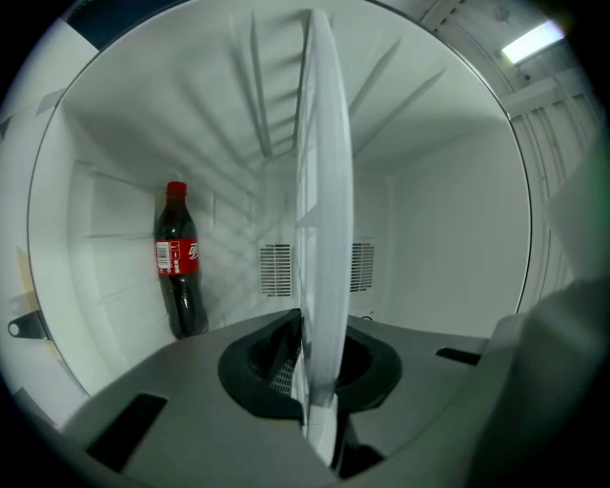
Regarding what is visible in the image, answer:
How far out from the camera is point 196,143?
0.422 feet

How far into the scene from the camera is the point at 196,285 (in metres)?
0.183

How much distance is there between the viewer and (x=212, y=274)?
0.673 feet

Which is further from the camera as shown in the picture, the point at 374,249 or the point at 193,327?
the point at 374,249

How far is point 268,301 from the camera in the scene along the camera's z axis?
22.2 centimetres

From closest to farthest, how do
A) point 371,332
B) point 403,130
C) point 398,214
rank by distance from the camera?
point 371,332, point 403,130, point 398,214

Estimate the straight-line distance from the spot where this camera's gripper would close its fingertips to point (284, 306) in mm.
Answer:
134

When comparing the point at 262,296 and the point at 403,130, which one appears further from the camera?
the point at 262,296

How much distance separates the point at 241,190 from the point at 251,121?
11.0 centimetres

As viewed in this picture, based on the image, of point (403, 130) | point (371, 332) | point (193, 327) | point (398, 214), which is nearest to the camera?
point (371, 332)

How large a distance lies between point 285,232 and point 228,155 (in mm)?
139

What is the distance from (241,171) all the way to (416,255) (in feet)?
0.979

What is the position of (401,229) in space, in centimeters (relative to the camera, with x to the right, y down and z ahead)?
(16.2, -2.2, 21.3)

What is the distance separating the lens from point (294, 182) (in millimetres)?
213

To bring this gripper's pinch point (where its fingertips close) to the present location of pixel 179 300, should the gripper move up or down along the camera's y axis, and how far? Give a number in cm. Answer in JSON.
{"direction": "down", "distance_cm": 2.8}

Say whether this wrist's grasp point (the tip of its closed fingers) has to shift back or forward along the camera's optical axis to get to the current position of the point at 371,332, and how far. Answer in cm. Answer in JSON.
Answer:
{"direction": "back", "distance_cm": 4.6}

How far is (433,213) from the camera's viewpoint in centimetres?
15.1

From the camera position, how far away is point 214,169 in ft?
0.630

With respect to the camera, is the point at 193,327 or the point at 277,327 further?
the point at 193,327

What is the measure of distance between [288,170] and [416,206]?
20.2 centimetres

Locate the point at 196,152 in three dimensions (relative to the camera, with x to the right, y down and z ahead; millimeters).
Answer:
(-144, -120, 148)

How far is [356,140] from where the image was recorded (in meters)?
0.145

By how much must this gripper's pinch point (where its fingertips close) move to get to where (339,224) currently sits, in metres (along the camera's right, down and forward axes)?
(0.004, -0.060, -0.062)

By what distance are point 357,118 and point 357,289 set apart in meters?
0.246

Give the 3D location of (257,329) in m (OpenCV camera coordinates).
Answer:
(-0.028, 0.051, 0.075)

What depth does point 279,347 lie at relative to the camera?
7.8 centimetres

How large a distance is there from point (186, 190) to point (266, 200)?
125 mm
